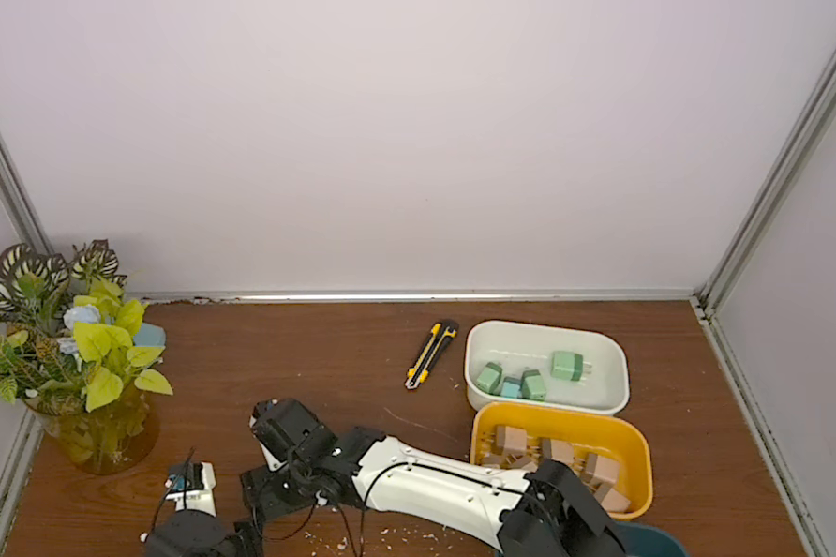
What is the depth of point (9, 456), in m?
1.092
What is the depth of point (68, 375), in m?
0.901
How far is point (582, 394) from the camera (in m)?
1.089
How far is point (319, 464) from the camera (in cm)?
72.3
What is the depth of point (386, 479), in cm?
65.9
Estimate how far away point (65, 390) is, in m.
0.879
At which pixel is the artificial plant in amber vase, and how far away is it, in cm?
(82, 351), 81.9 cm
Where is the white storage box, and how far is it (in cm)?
(537, 365), 111.1 cm
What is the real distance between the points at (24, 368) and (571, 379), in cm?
81.1
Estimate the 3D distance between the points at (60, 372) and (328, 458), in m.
0.408
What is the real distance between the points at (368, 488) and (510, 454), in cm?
39.7
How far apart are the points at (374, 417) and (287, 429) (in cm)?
34.5
